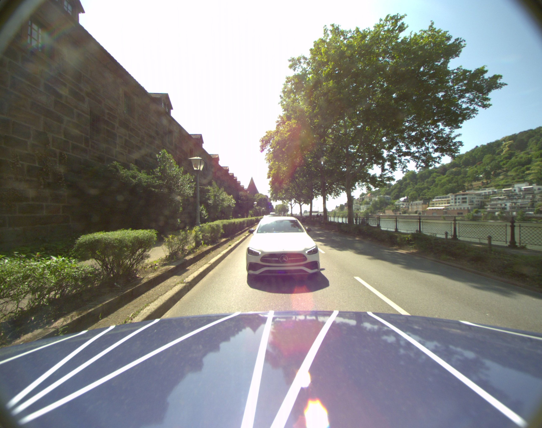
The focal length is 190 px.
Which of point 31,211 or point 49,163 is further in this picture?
point 49,163

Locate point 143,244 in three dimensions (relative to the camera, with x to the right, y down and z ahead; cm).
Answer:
(-242, 54, 359)

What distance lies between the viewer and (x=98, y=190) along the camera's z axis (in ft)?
25.2

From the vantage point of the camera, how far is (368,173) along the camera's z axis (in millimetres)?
27445

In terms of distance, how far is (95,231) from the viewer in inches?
330

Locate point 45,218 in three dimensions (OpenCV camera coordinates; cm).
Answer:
(-778, 9, 653)

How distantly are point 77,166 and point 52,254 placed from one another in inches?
151

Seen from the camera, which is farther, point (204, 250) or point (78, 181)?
point (78, 181)

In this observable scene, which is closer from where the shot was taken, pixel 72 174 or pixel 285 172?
pixel 72 174

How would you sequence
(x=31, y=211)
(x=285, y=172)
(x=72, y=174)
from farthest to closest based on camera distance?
1. (x=285, y=172)
2. (x=72, y=174)
3. (x=31, y=211)

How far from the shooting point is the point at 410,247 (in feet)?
26.8

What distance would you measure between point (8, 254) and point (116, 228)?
2.84 metres

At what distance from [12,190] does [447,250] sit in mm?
13882

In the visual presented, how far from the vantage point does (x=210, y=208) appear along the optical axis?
20.1 metres

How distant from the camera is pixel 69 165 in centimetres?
724

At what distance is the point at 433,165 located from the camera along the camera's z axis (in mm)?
17710

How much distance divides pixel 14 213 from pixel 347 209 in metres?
21.1

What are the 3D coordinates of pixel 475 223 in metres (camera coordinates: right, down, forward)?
(10.10, 0.39, 9.45)

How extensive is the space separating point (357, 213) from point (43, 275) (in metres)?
30.6

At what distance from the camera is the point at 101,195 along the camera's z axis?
310 inches

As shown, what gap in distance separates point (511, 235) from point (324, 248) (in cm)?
765

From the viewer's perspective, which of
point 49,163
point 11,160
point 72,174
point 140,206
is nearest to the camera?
point 11,160

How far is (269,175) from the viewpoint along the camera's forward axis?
41475mm
